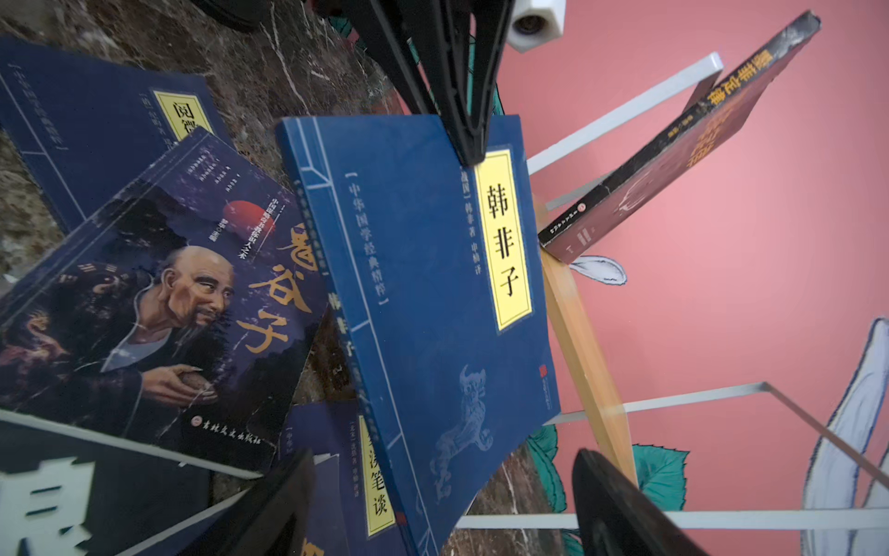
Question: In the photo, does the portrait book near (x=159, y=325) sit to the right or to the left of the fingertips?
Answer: Left.

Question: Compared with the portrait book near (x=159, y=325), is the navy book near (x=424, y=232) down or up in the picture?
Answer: Up.

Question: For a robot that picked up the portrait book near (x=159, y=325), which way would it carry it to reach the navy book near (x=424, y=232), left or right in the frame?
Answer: Right.

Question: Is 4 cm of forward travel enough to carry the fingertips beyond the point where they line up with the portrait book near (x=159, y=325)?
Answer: No.

